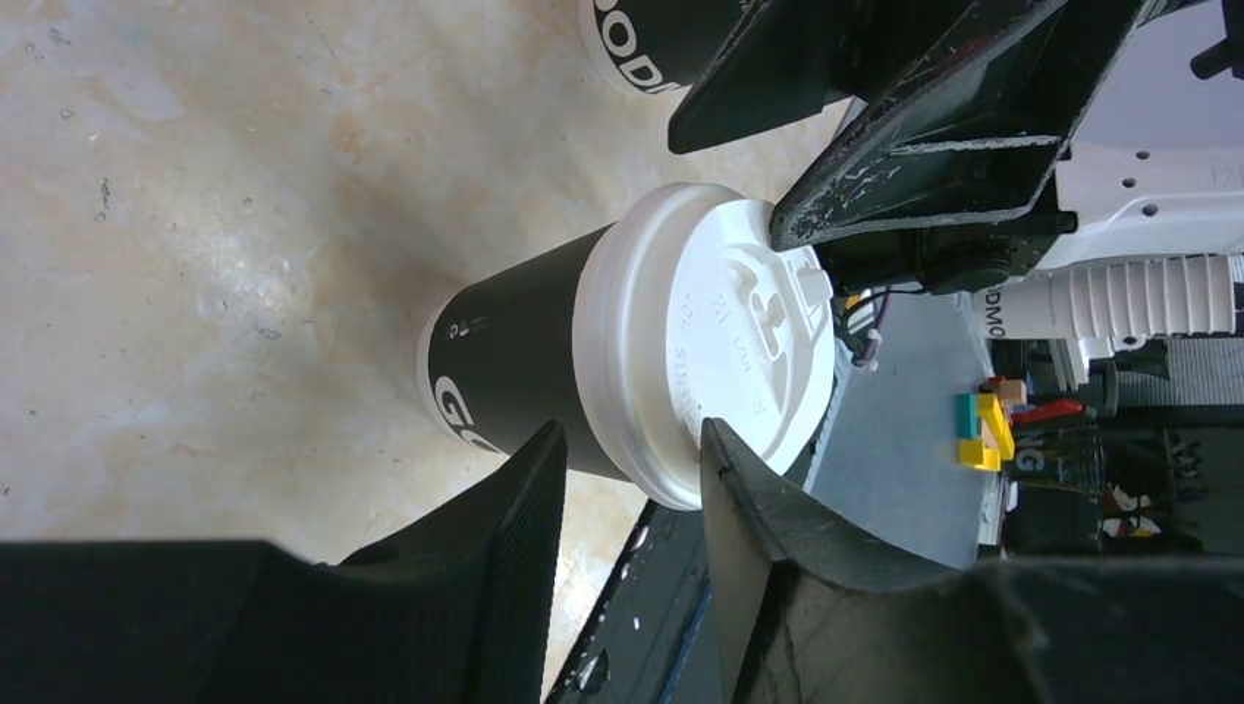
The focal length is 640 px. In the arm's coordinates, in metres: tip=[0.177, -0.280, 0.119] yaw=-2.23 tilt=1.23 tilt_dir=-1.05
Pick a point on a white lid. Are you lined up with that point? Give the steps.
White lid: at (701, 308)
Going straight down, the gripper lands at: (632, 434)
Gap right in the image ≈ 0.010 m
Gap up in the image ≈ 0.031 m
Image right, in the arm's axes = (cos(yaw), sin(yaw)) = (cos(-2.23), sin(-2.23)) = (-0.612, -0.790)
Image up, in the arm's axes = (-sin(yaw), cos(yaw)) = (0.790, -0.612)
Move = gap right * image right + gap up * image up = 0.010 * (-0.612, -0.790) + 0.031 * (0.790, -0.612) = (0.018, -0.027) m
Target = tip + move = (0.177, -0.280) + (0.018, -0.027) = (0.195, -0.307) m
Length of the move = sqrt(0.018^2 + (-0.027)^2) = 0.032 m
Lined up (within 0.02 m)? 0.032 >= 0.02, so no
